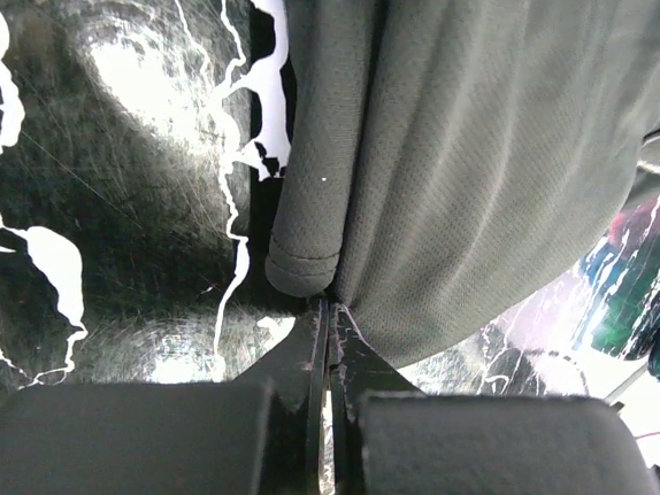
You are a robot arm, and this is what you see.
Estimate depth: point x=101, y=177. about 3.7 inches
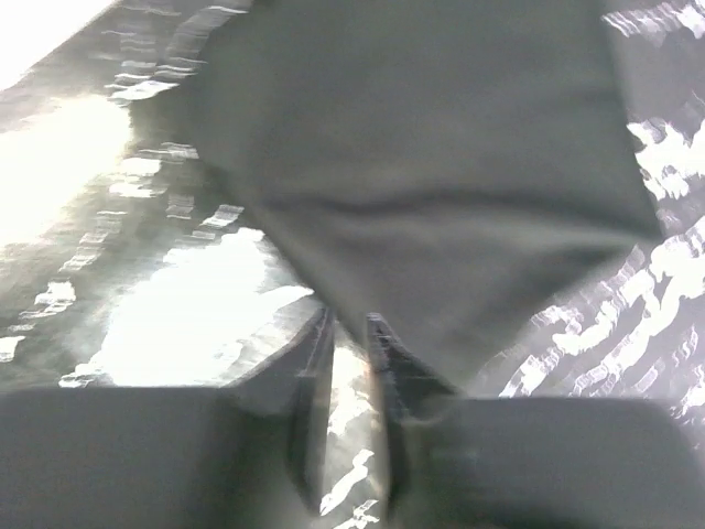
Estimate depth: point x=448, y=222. about 10.2 inches
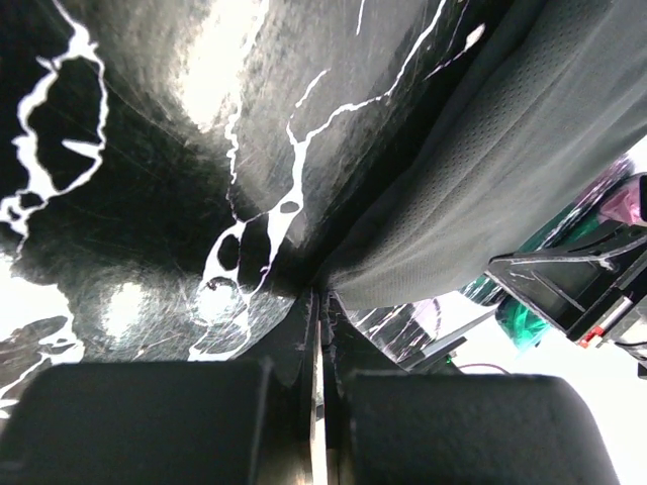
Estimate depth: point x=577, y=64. about 5.2 inches
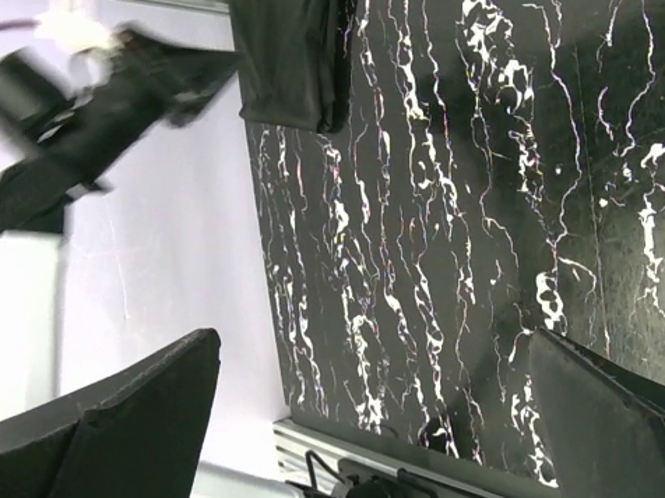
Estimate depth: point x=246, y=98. about 33.0 inches
